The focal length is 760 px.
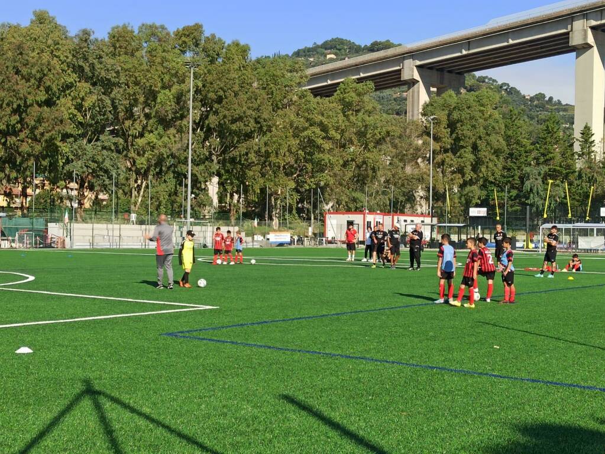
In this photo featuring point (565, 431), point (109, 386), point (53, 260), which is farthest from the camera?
point (53, 260)

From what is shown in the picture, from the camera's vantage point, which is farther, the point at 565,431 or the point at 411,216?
the point at 411,216

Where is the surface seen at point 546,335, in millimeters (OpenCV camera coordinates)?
(3800, 1688, 11844)

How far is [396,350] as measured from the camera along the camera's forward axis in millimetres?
10148

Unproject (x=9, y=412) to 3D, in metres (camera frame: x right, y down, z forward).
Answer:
(-2.56, 1.62, 6.64)

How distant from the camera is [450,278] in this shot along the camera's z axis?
16.9 m

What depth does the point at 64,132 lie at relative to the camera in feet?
198

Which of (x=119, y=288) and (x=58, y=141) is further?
(x=58, y=141)

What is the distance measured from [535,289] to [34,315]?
13.8 m

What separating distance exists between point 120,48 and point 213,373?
69.9 m

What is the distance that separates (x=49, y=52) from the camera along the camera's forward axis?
64125 mm

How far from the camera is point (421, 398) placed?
739 centimetres

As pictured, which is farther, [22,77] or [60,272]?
[22,77]

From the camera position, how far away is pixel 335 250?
58.8 metres

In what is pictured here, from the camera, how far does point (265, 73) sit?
77.4 m

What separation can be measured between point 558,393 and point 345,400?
2.21 m

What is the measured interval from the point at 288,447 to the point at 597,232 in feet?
218

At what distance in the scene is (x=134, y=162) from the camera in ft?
251

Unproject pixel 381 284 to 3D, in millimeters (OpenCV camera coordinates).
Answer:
(2329, 1708, 22547)

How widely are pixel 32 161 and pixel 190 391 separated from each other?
56342 millimetres

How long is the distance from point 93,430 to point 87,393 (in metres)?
1.26

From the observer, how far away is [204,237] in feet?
196

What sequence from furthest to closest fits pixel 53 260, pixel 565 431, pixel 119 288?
pixel 53 260 > pixel 119 288 > pixel 565 431
